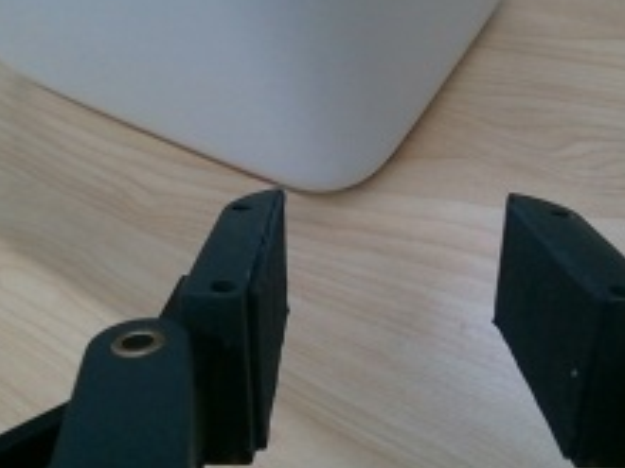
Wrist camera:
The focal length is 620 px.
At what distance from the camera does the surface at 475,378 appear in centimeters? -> About 20.5 cm
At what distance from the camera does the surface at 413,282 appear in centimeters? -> About 22.9 cm
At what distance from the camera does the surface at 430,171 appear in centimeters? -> About 25.5 cm
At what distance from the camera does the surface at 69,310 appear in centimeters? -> About 25.7 cm
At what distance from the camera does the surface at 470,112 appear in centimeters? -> About 26.8 cm
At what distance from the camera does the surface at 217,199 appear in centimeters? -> About 27.2 cm
